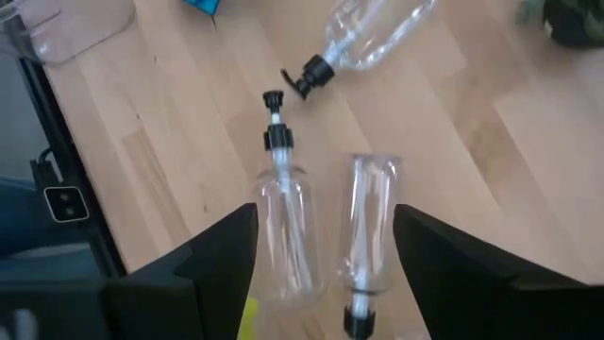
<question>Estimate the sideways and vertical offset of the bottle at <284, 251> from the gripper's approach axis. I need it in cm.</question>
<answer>2.8 centimetres to the left; 13.1 centimetres down</answer>
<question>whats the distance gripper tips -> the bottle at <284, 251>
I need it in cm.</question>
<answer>21.3 centimetres</answer>
